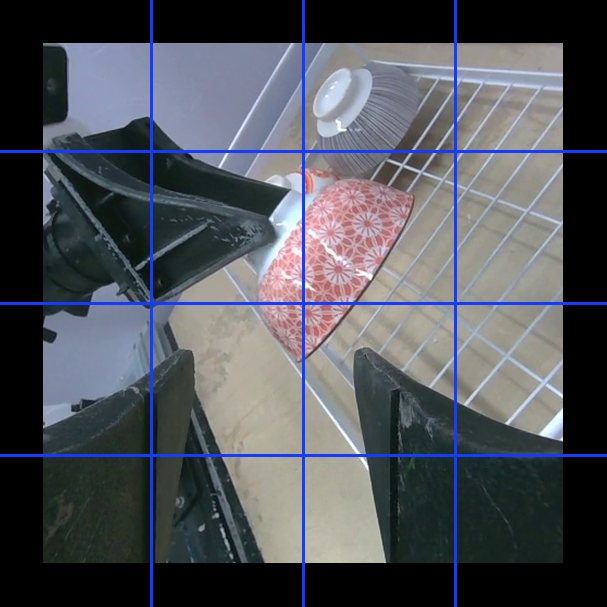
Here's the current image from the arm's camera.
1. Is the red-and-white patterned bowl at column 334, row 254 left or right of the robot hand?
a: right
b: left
a
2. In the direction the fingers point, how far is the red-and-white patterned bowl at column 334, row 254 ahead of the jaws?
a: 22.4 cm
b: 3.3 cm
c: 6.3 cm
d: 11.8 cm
c
